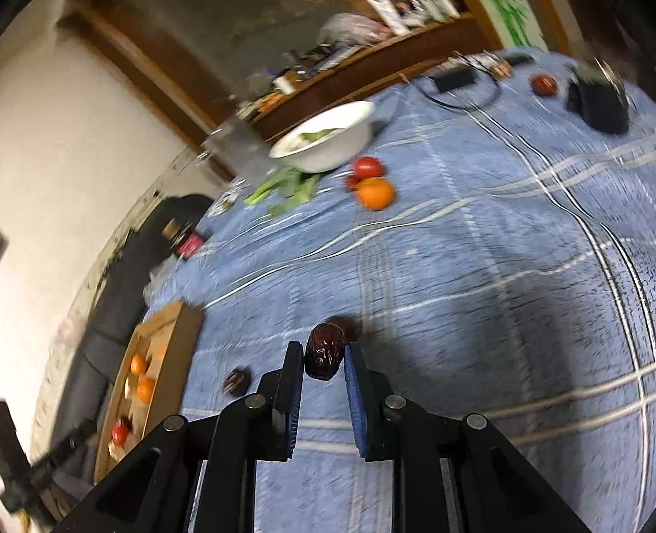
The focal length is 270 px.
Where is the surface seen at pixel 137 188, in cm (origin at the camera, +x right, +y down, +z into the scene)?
(-110.5, -47.3, 122.8)

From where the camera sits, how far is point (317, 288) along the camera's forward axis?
0.722 feet

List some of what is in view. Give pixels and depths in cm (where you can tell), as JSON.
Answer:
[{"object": "tomato", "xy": [368, 167], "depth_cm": 25.9}, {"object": "dark red date", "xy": [323, 357], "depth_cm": 11.5}, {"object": "black box", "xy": [602, 103]}, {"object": "blue tablecloth", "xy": [499, 285], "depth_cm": 13.0}, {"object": "white bowl", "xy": [329, 138], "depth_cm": 28.6}]

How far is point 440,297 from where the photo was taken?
0.495ft

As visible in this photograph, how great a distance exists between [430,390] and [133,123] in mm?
1918

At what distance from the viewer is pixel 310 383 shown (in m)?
0.167

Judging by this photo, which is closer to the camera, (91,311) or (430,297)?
(430,297)

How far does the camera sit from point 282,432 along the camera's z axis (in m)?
0.064

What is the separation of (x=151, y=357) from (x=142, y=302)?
87.6 cm

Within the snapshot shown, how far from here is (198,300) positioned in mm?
354

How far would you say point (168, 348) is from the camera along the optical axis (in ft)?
0.815

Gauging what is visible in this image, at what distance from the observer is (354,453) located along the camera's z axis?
0.394ft

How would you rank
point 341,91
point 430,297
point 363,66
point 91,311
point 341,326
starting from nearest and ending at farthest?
point 430,297 → point 341,326 → point 363,66 → point 341,91 → point 91,311

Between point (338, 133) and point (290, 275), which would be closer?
point (290, 275)

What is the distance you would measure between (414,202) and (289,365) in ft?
0.562

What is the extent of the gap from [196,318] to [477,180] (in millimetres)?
333

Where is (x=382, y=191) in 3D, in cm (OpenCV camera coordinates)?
(4.7, -6.6, 22.3)

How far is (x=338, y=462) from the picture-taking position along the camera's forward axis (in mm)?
121
